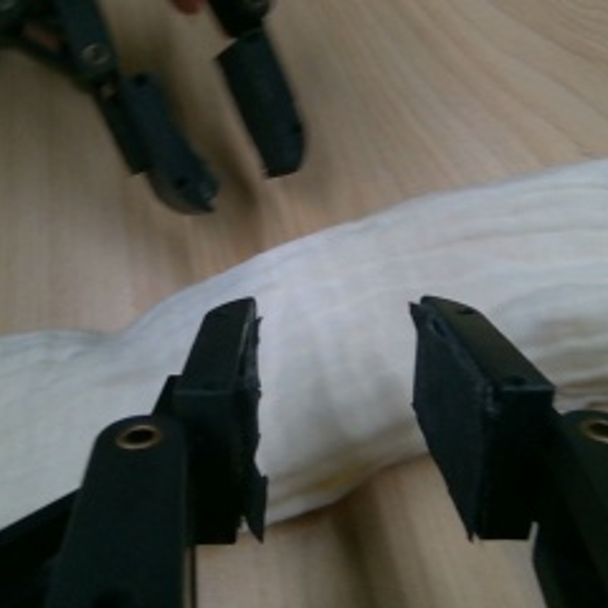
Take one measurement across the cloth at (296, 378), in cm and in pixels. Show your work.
Physical span ≈ 6.7 cm
Opposite edges: (264, 254), (327, 499)
Span in the image = √((327 - 264)² + (499 - 254)²) = 253 px
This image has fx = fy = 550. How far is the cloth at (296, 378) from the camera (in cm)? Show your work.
Distance from the camera = focal length · physical span / span in the image = 550 · 6.7 / 253 = 14.6 cm
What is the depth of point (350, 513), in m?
0.129
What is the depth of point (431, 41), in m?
0.215
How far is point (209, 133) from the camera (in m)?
0.204
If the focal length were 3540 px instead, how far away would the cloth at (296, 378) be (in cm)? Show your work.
Distance from the camera = focal length · physical span / span in the image = 3540 · 6.7 / 253 = 93.7 cm
